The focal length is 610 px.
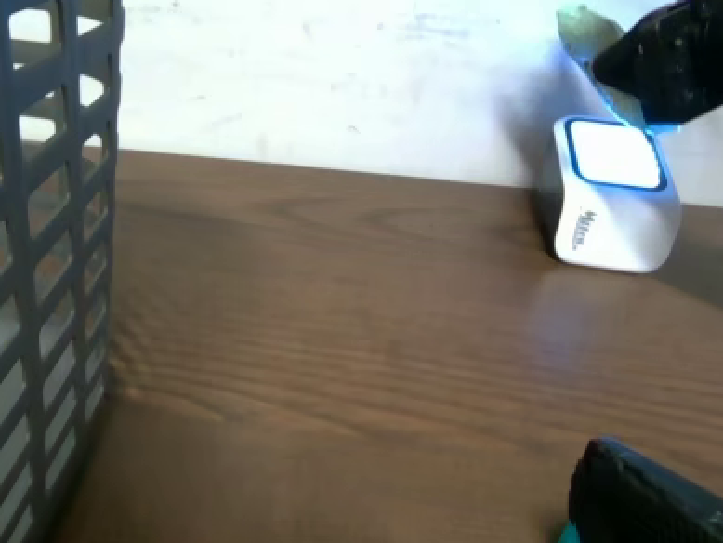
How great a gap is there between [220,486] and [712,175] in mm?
560

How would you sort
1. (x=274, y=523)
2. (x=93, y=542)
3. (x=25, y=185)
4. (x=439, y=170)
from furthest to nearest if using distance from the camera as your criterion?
(x=439, y=170) → (x=274, y=523) → (x=93, y=542) → (x=25, y=185)

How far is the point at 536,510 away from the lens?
0.307m

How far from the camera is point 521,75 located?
1.832 feet

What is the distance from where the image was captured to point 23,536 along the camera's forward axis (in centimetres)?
21.3

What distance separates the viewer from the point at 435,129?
0.582m

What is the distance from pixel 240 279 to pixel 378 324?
3.96 inches

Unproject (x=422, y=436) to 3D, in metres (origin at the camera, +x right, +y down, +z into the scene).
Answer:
(0.031, 0.088, 0.331)

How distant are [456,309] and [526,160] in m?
0.234

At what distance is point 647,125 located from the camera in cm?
41.3

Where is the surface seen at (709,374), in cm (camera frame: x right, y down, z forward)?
(22.0, 6.6, 42.1)

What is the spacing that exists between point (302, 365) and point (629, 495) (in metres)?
0.283

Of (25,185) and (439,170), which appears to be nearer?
(25,185)

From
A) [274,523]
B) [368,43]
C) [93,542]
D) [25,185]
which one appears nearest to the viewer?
[25,185]

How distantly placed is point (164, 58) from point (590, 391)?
1.432 feet

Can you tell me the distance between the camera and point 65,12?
0.487 ft

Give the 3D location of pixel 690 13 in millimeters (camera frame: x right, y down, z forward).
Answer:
(191, -152, 380)

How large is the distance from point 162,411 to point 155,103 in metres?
0.349

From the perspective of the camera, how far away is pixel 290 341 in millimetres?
375

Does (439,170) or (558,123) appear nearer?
(558,123)

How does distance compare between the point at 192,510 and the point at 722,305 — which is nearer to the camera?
the point at 192,510

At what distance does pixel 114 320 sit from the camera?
36.0 centimetres

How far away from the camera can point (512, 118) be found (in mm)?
579
